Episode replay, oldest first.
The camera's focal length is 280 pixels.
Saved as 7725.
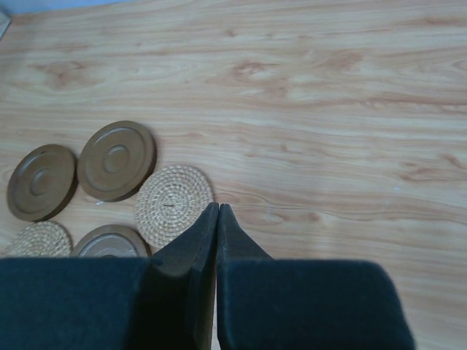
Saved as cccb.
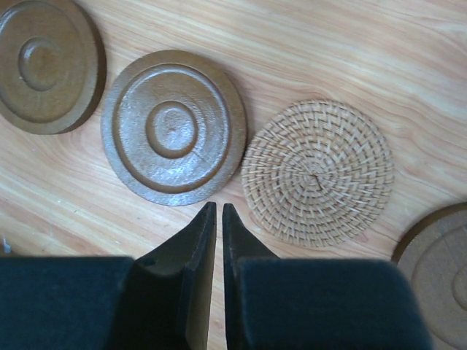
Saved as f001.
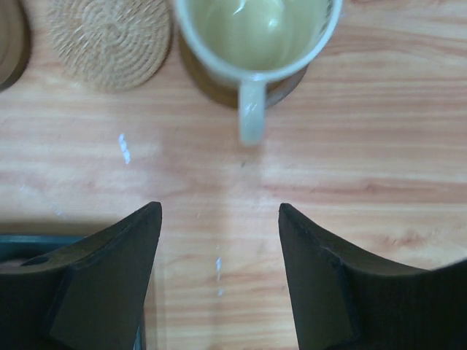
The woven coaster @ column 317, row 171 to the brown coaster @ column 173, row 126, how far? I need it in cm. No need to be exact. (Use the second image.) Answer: 10 centimetres
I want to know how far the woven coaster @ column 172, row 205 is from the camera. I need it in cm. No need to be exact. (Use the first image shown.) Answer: 32 centimetres
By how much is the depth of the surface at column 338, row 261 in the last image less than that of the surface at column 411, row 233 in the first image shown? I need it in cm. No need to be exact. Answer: 18 centimetres
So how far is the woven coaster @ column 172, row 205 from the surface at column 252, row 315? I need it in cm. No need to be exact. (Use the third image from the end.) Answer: 30 centimetres
